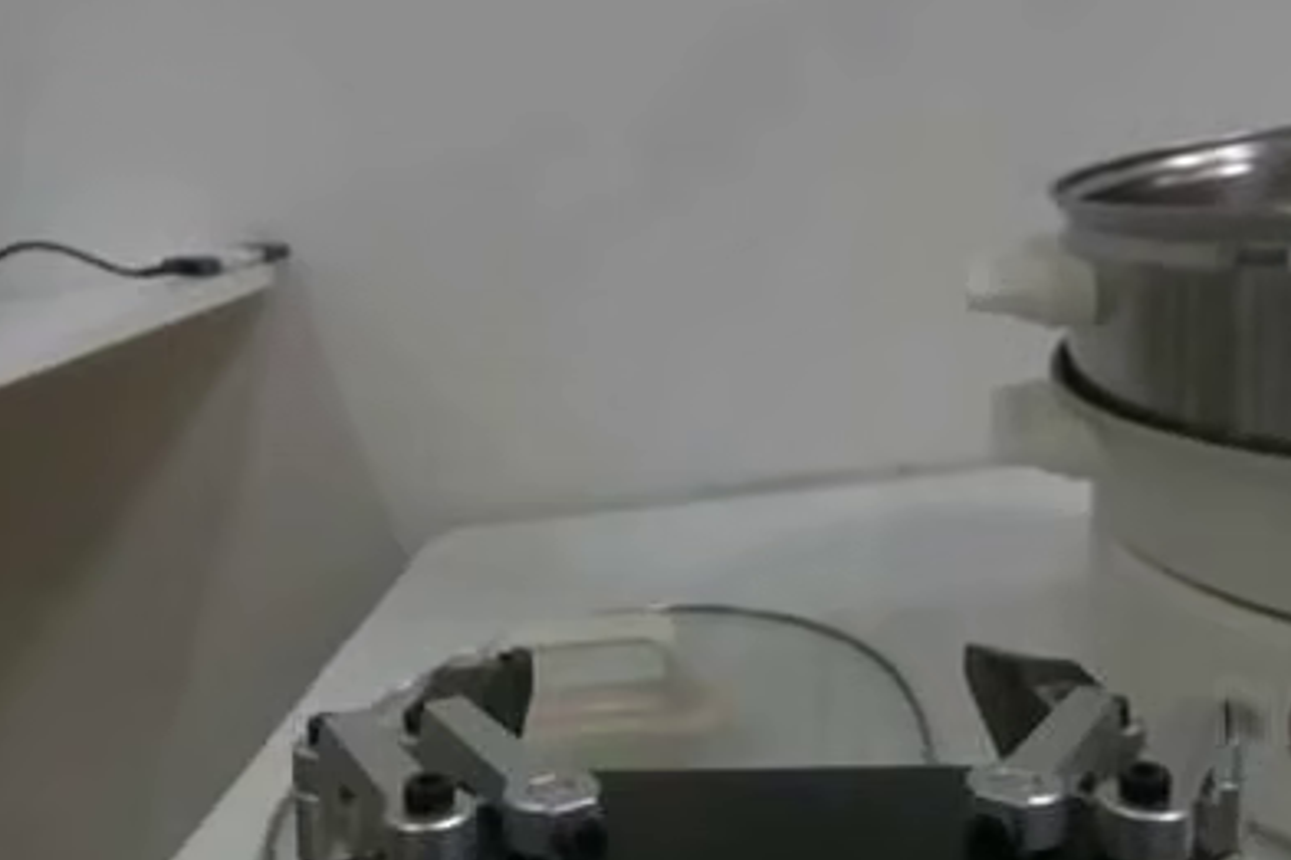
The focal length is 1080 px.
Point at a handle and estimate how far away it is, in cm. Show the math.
Pixel: (1033, 283)
Edge pixels: (970, 282), (1095, 282)
Size in pixels = 1095 - 970 = 125 px
Actual size ≈ 4.4 cm
Distance = focal length · actual size / size in pixels = 1080 · 4.4 / 125 = 38.0 cm
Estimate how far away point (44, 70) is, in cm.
73.9
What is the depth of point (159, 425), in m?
0.797
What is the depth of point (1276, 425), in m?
0.314
